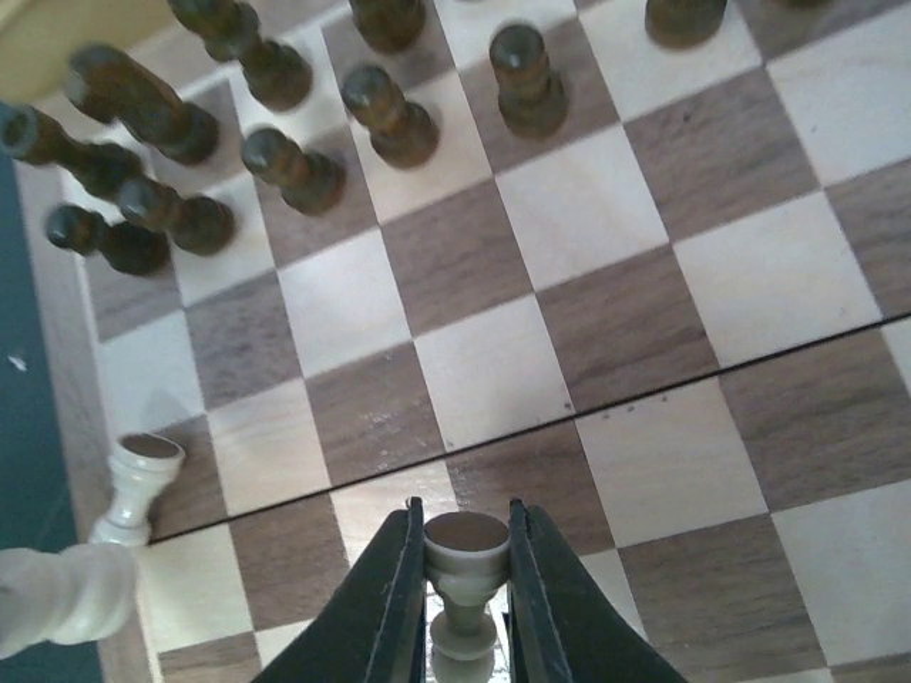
Question: How distant is the square checkered wooden chessboard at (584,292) from the gripper fingertips?
Answer: 5.8 cm

Question: For this image, determine the depth of the pawn at (400,124).
Answer: 12.3 cm

Question: What is the two-direction offset between the gripper axis and the pawn at (400,124)?
Answer: 1.5 cm left and 6.1 cm up

